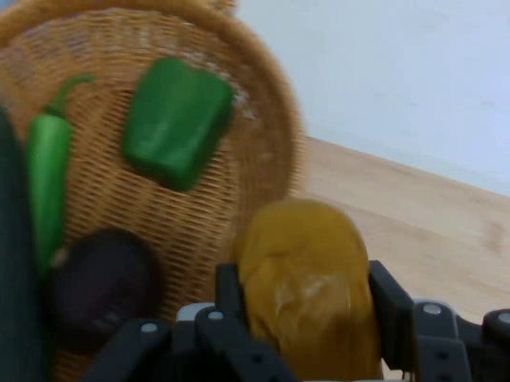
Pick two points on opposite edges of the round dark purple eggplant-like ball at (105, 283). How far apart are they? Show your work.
True size ≈ 7.6 cm
Endpoints: (47, 321), (155, 252)
Apparent size = √((155 − 47)² + (321 − 252)²) = 128 px
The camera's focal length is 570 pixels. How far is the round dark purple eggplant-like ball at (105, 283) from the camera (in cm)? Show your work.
Depth = focal length × true size ÷ apparent size = 570 × 7.6 ÷ 128 = 33.8 cm
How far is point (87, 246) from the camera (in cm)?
34.9
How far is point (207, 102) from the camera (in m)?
0.394
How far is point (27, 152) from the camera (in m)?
0.414
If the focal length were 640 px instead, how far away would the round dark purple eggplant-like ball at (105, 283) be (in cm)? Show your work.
Depth = focal length × true size ÷ apparent size = 640 × 7.6 ÷ 128 = 38.0 cm
